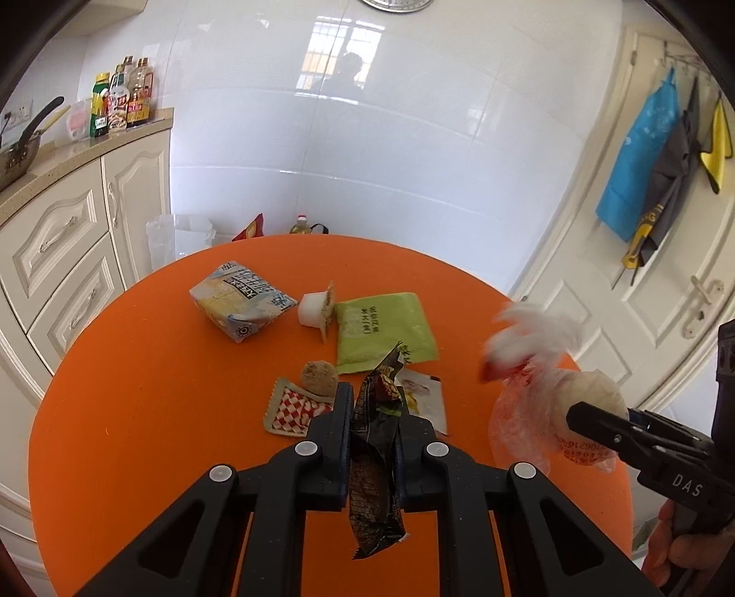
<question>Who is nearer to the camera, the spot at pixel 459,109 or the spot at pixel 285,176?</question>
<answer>spot at pixel 459,109</answer>
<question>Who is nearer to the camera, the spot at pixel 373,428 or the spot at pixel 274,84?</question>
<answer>spot at pixel 373,428</answer>
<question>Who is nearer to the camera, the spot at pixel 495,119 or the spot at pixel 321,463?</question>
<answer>spot at pixel 321,463</answer>
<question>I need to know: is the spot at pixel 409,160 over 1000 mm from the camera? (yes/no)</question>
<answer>no</answer>
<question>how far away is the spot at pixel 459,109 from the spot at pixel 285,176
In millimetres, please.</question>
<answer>596</answer>
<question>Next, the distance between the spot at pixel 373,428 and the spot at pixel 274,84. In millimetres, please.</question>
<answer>976</answer>
